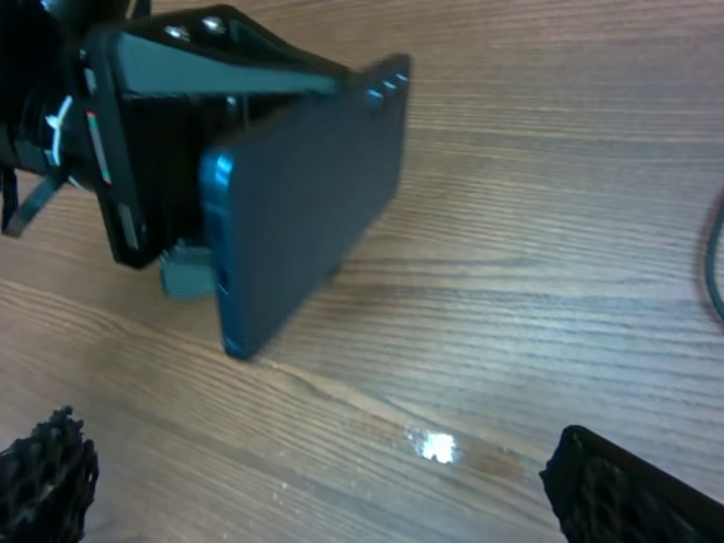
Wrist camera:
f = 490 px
(1) How far back is point (570,213) relative to point (157,196), as seen by the camera, in cm?
Solution: 14.6cm.
(2) Distance from camera to point (355,273): does it exceed 20cm?
Solution: Yes.
(3) Distance of point (392,309) from the lens, in cm?
Solution: 37.1cm.
(4) Point (392,309) is how far from point (355,273), in cm?
Solution: 4.3cm.
(5) Camera distance of point (659,447), in cm?
Solution: 30.1cm.
(6) Can you measure point (637,252) to point (570,213), in cm?
Solution: 4.9cm.
(7) How much distance separates the camera from point (677,518), in cm?
Solution: 6.6cm.
